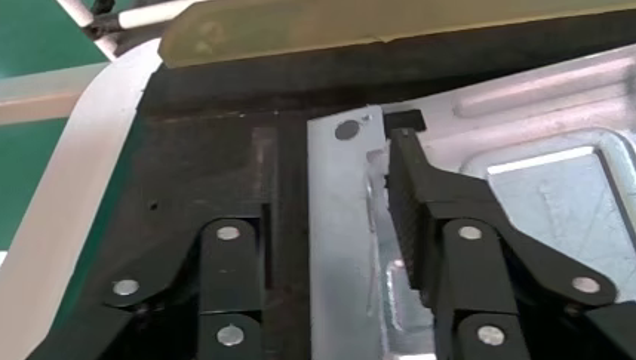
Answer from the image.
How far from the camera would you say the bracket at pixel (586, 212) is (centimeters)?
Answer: Somewhere near 18.6cm.
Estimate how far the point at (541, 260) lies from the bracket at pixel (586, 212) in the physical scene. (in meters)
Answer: Estimated: 0.080m.
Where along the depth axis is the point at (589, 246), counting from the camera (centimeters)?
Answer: It's 18.1cm away.
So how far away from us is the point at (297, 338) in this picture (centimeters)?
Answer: Close to 19.8cm.
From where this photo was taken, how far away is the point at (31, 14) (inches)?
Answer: The point at (31, 14) sits about 62.2in away.
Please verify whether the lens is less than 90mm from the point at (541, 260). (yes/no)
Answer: no
